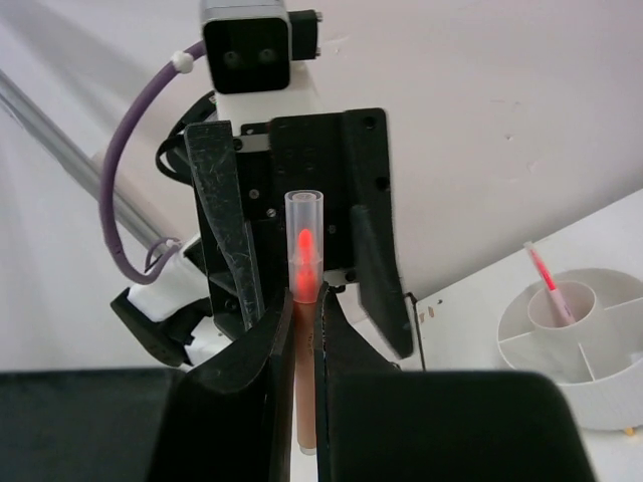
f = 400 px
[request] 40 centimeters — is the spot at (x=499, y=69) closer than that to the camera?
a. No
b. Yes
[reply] a. No
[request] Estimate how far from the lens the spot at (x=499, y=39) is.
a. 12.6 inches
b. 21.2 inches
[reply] b. 21.2 inches
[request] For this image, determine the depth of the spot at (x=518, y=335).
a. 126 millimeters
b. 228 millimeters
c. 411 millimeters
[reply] c. 411 millimeters
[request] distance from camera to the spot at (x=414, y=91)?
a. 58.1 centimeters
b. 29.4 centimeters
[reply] a. 58.1 centimeters
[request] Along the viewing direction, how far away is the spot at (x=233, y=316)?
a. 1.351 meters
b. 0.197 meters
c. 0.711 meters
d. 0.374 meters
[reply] b. 0.197 meters
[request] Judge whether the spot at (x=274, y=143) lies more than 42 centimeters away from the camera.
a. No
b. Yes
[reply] a. No
